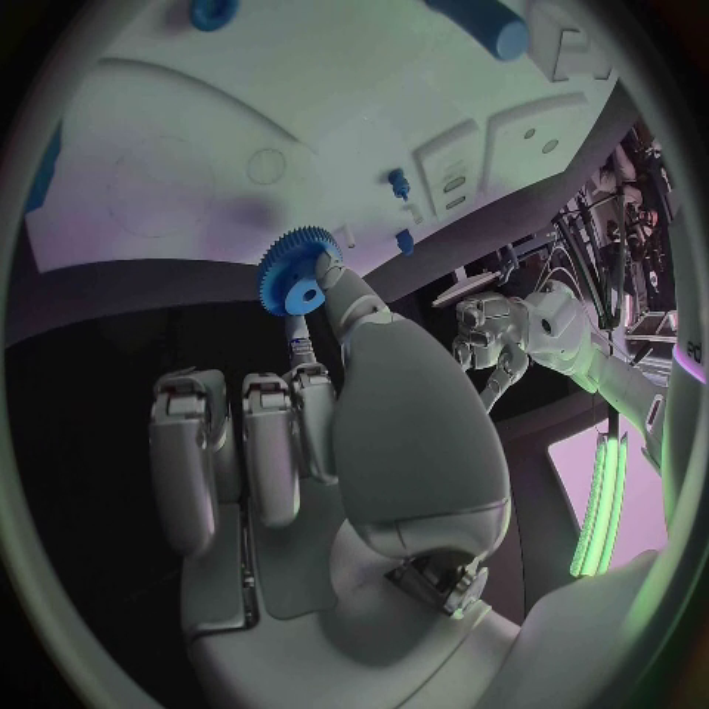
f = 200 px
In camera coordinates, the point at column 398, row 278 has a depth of 46 centimetres.
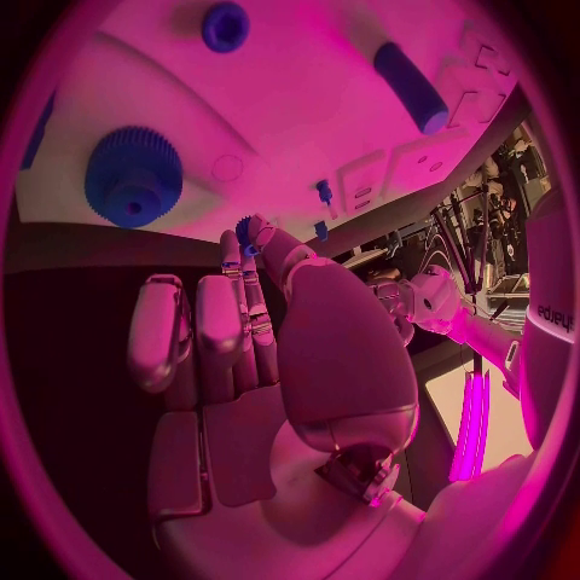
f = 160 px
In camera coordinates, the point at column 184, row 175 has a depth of 9 centimetres.
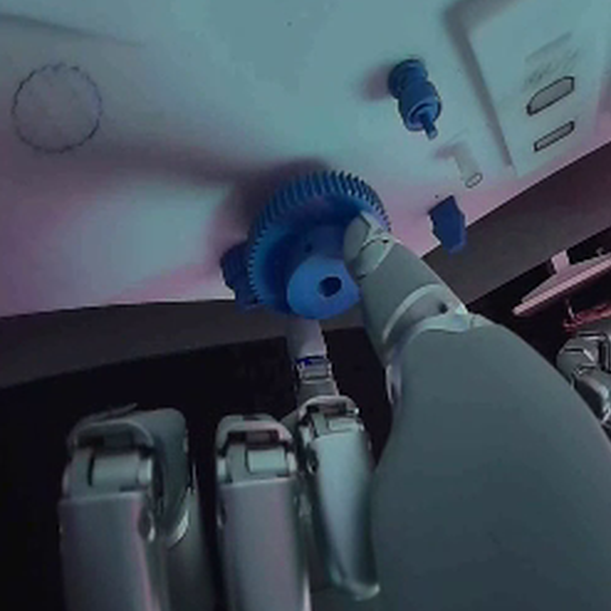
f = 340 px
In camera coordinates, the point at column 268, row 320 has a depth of 28 centimetres.
